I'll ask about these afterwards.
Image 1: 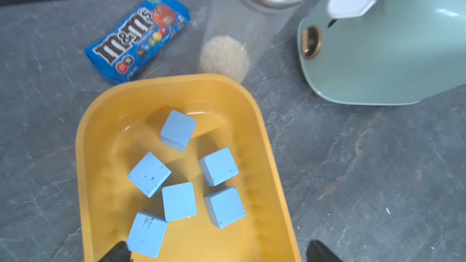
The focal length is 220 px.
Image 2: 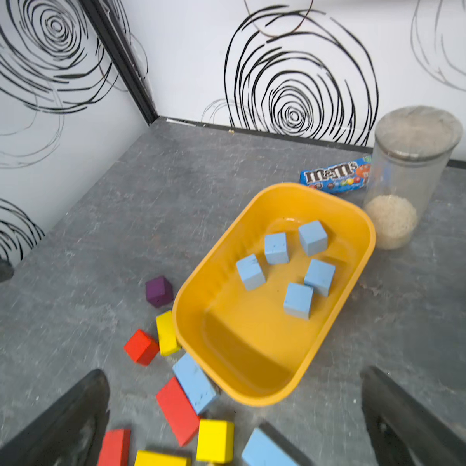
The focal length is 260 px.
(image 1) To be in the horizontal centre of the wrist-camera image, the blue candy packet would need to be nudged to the right.
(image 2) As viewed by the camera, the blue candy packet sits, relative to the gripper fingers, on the right.
